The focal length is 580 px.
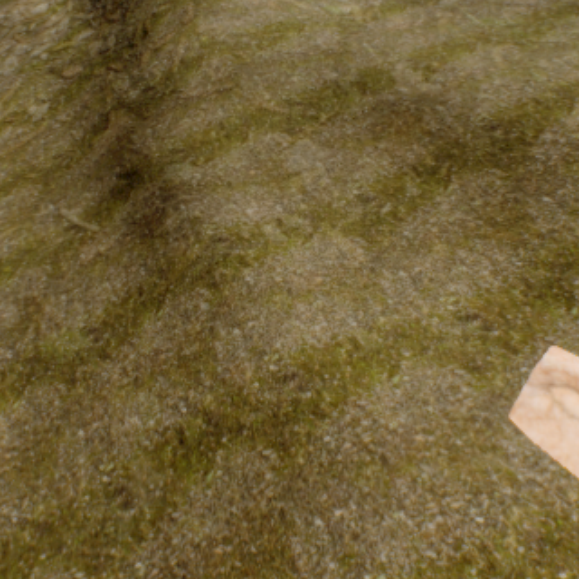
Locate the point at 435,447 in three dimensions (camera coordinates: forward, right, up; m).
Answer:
(8.35, 1.92, -2.00)

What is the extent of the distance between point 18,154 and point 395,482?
44.4 ft

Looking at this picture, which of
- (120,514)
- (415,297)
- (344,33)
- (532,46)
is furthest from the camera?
(344,33)

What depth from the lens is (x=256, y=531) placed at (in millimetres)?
8258

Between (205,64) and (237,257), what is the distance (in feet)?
22.2

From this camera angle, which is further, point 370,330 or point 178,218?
point 178,218

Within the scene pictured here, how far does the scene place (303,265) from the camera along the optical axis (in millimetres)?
10671

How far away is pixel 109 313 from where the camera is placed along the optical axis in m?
11.4

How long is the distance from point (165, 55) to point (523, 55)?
9516 millimetres

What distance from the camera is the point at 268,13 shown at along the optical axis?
15804mm

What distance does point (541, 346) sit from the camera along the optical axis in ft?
30.2

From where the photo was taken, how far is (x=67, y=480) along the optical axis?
967 cm

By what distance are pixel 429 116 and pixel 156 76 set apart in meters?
7.68

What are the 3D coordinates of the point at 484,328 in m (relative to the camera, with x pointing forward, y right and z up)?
(9.52, 3.05, -0.52)

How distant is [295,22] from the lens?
601 inches

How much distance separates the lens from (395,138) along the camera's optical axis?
12.4 meters

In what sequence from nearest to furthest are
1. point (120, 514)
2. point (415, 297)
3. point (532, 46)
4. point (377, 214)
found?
point (120, 514), point (415, 297), point (377, 214), point (532, 46)

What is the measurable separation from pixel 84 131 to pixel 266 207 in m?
7.04

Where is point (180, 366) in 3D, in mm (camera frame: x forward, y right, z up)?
(10042, -1840, -1184)

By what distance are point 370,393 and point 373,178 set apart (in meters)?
4.84

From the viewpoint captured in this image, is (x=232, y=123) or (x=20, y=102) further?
(x=20, y=102)

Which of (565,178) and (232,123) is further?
(232,123)

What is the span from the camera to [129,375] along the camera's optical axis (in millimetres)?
10365
